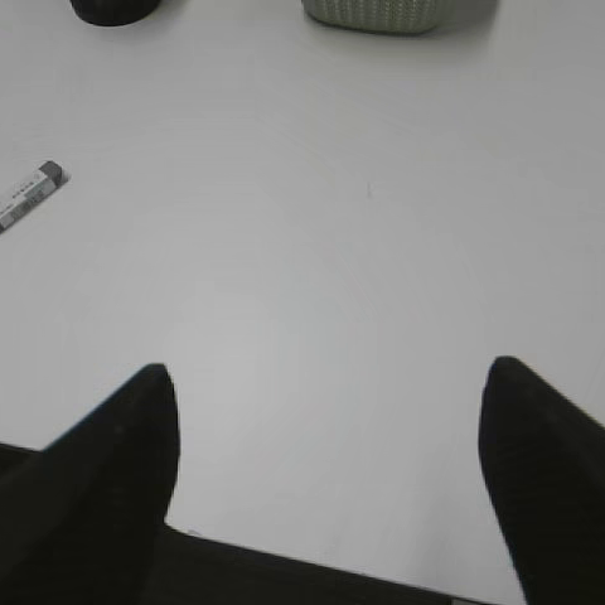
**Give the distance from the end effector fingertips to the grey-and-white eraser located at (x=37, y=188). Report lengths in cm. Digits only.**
36.8

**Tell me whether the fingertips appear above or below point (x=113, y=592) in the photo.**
above

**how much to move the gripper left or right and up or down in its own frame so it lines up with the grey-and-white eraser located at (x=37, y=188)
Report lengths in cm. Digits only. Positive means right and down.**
(-19.1, 4.4)

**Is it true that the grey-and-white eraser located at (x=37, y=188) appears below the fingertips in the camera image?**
no

